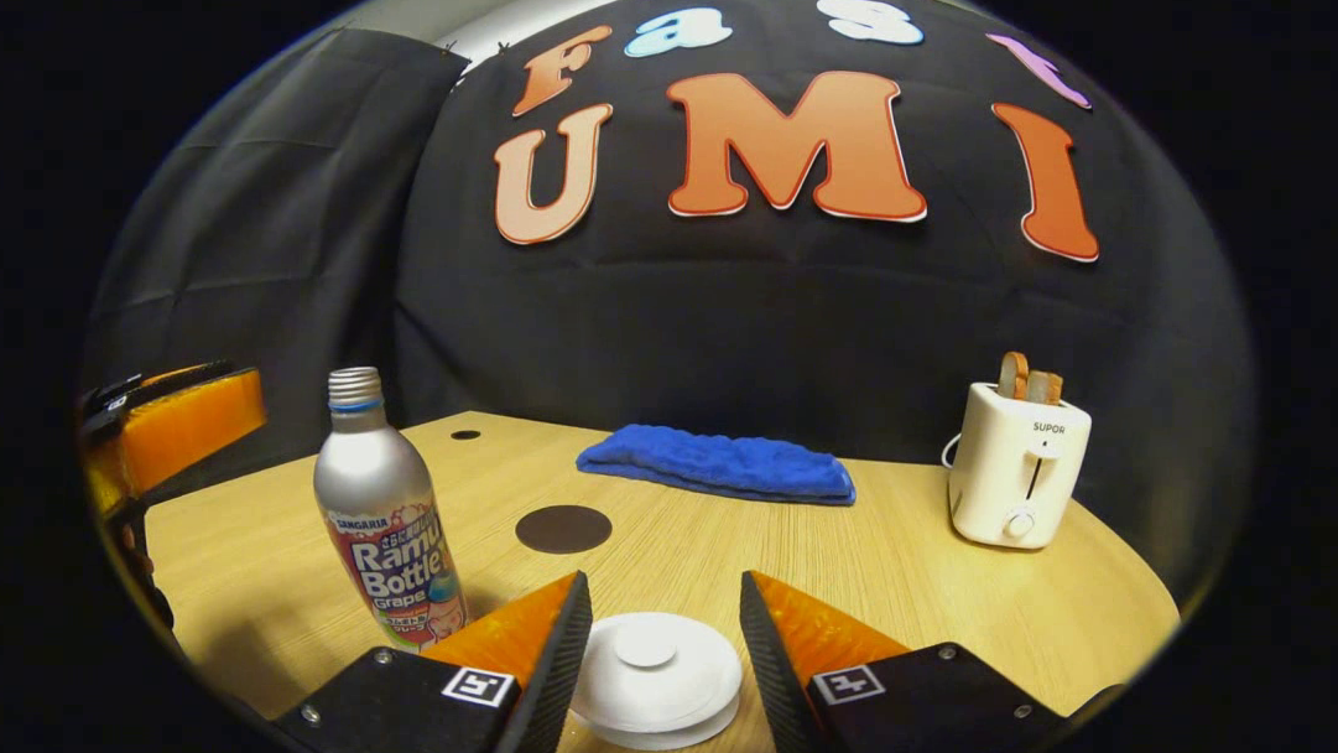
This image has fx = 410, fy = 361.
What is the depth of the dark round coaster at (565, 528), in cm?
36.8
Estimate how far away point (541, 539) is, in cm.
33.0
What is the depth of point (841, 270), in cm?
42.0
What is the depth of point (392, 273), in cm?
66.1
